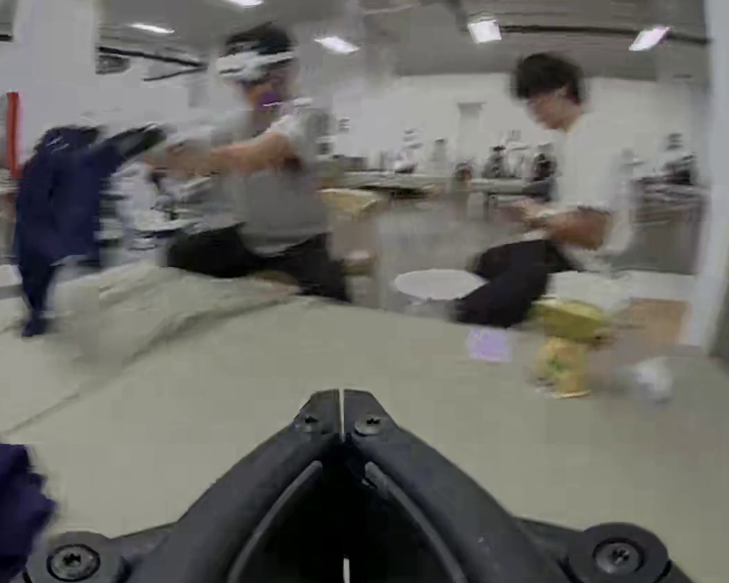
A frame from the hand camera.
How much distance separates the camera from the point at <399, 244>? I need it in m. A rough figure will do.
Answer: Roughly 4.22m from the viewpoint.
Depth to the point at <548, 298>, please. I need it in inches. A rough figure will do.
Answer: I'd estimate 29in.
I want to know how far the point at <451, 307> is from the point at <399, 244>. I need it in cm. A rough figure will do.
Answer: About 304cm.
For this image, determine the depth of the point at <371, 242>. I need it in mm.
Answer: Somewhere near 1724mm.
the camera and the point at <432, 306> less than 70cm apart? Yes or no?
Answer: No
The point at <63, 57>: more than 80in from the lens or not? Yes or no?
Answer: Yes
